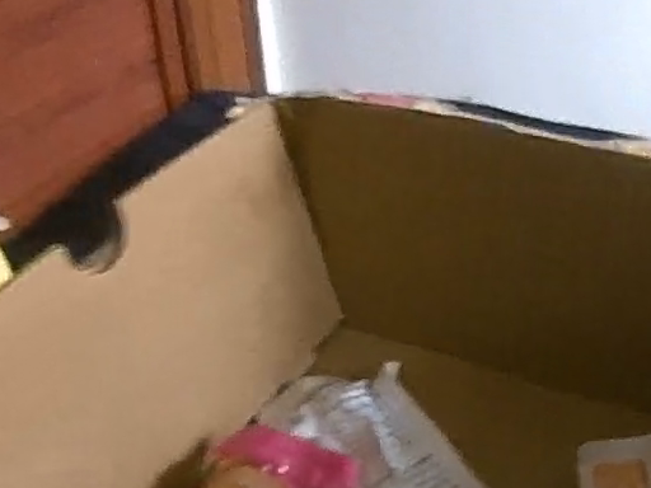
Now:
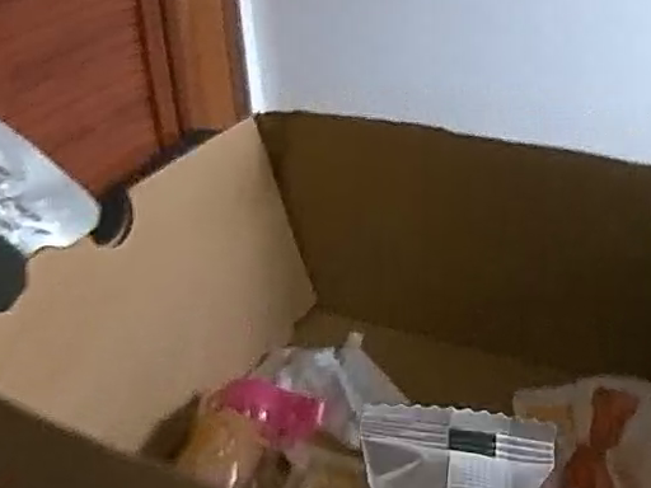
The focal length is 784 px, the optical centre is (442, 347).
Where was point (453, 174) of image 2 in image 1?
[513, 181]
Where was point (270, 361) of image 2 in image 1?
[290, 393]
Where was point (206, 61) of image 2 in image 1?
[218, 18]
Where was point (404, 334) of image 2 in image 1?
[447, 360]
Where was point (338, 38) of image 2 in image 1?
out of view
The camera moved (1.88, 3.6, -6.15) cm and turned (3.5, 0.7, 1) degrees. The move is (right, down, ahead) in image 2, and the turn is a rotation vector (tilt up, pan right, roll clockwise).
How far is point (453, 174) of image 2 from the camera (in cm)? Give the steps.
Match in image 1: (513, 181)
Lens distortion: small
Without the rotation = (513, 181) rotated by (-3.5, -0.7, -1) degrees = (500, 229)
Disparity in y = 229 - 174 = 55 px
Pixels from centre = 229 - 347 = -118 px
Depth = (focal length · move down - pixels from centre · move ahead) / disparity = (784 · 3.6 - (-118) · (-6.15)) / 55 = (2822.4 - 725.7) / 55 = 2096.7 / 55 = 38.1 cm
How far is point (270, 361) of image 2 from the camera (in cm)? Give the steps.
Match in image 1: (290, 393)
Lens distortion: small
Without the rotation = (290, 393) rotated by (-3.5, -0.7, -1) degrees = (280, 444)
Disparity in y = 444 - 361 = 83 px
Pixels from centre = 444 - 347 = 97 px
Depth = (focal length · move down - pixels from centre · move ahead) / disparity = (784 · 3.6 - 97 · (-6.15)) / 83 = (2822.4 - (-596.55)) / 83 = 3418.95 / 83 = 41.2 cm
